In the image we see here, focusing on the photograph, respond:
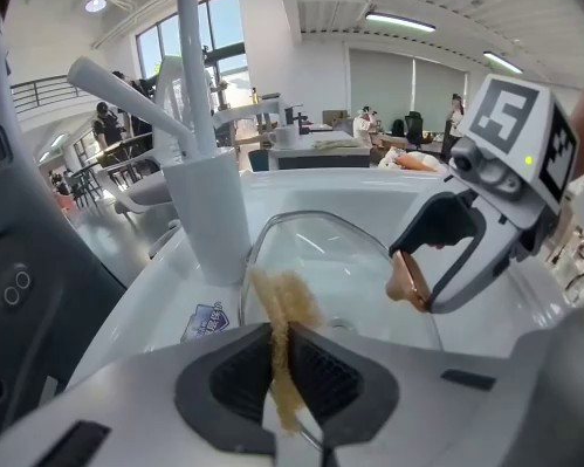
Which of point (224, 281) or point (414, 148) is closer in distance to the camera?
point (224, 281)

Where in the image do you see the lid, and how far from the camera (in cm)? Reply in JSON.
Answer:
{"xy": [329, 256], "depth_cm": 37.8}

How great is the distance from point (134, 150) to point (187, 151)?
269.7 cm

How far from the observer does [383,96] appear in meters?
3.42

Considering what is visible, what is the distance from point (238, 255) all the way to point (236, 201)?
4.7 cm

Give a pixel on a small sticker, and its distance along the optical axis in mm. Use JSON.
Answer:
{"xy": [210, 321], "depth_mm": 124}

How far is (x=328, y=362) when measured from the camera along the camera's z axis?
67 millimetres

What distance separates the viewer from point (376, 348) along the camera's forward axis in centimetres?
6.6

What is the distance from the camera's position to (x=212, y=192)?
0.11m

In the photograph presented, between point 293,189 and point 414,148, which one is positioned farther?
point 414,148

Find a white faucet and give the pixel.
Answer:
[194, 131]

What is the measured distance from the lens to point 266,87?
130.99 inches

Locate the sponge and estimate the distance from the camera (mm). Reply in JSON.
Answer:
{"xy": [280, 327], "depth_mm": 95}

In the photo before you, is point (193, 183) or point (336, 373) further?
point (193, 183)

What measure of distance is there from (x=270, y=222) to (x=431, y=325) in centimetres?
32.5

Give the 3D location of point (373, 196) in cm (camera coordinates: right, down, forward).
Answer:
(15.9, -7.2, 32.0)

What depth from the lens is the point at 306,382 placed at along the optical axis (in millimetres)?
84

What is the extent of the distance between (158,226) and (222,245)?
113.5 centimetres

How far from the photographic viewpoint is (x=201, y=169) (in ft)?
0.31

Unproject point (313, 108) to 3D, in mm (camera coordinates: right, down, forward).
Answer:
(549, -3018, 3674)

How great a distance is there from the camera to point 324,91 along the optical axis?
11.237ft
